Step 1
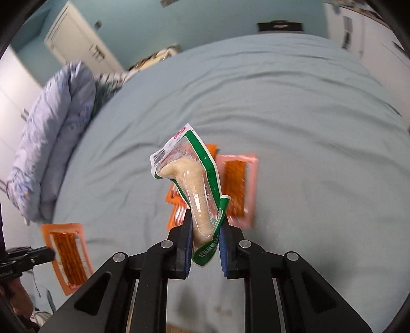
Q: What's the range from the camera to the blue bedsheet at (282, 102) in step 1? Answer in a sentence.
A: Seen from the camera, the blue bedsheet at (282, 102) in step 1 lies at a depth of 9.5 inches.
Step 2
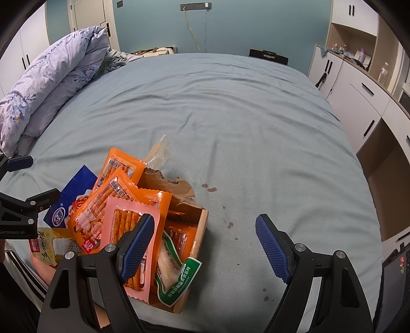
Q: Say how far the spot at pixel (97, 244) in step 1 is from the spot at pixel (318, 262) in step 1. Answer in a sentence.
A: The Euclidean distance from the spot at pixel (97, 244) in step 1 to the spot at pixel (318, 262) in step 1 measures 14.1 inches.
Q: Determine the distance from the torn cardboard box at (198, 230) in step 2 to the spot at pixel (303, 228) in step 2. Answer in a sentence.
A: The 3D distance between the torn cardboard box at (198, 230) in step 2 and the spot at pixel (303, 228) in step 2 comes to 7.0 inches.
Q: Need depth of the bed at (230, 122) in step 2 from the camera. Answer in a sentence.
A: The z-distance from the camera to the bed at (230, 122) in step 2 is 14.2 inches.
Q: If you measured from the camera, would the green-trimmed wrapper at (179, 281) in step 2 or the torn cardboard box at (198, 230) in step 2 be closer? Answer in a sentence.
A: From the camera's viewpoint, the closer of the green-trimmed wrapper at (179, 281) in step 2 and the torn cardboard box at (198, 230) in step 2 is the green-trimmed wrapper.
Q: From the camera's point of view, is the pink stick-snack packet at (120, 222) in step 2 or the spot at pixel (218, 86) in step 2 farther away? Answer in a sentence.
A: When the spot at pixel (218, 86) in step 2 and the pink stick-snack packet at (120, 222) in step 2 are compared by camera distance, the farther is the spot at pixel (218, 86) in step 2.
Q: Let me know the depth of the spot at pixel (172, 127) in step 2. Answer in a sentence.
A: From the lens, the spot at pixel (172, 127) in step 2 is about 13.9 inches away.
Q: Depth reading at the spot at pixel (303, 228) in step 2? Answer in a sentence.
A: The distance between the lens and the spot at pixel (303, 228) in step 2 is 8.3 inches.
